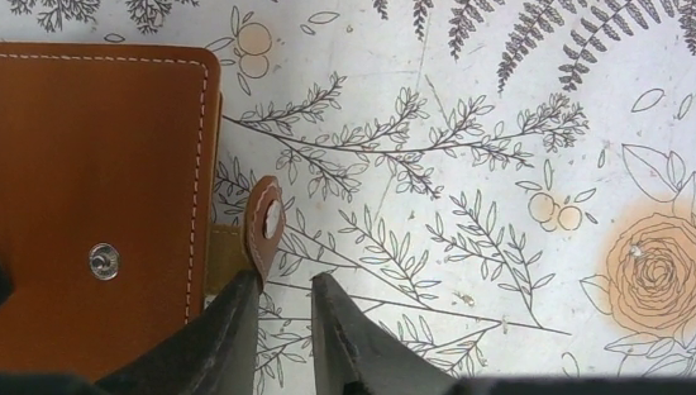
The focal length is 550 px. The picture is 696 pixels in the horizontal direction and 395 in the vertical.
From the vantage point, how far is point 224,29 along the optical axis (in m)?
0.161

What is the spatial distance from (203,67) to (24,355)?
0.086m

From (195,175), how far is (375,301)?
0.074 m

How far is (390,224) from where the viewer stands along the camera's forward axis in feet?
0.570

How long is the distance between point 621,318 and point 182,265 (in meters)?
0.147

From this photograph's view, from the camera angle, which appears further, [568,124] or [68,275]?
[568,124]

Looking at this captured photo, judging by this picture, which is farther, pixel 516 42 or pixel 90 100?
pixel 516 42

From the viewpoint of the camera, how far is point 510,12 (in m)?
0.179

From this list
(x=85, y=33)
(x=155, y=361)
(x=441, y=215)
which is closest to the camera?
(x=155, y=361)

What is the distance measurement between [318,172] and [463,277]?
0.190ft

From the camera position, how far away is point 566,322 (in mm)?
187

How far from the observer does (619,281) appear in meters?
0.191

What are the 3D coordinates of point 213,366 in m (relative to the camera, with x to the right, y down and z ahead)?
(-0.021, 0.026, 0.081)

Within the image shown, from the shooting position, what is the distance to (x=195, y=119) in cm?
12.9

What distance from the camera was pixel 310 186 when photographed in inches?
6.62

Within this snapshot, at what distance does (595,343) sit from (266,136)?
129mm

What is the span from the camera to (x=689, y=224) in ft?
0.640

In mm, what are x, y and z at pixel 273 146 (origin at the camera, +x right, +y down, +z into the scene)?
(-23, -15, 165)

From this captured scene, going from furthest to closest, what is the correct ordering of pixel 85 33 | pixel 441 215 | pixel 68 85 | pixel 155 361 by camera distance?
1. pixel 441 215
2. pixel 85 33
3. pixel 68 85
4. pixel 155 361

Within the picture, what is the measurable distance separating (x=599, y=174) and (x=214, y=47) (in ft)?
0.424

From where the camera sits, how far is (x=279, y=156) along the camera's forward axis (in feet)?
0.544

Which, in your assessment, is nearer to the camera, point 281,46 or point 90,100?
point 90,100

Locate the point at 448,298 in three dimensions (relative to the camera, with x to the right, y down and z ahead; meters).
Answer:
(0.031, 0.032, 0.179)
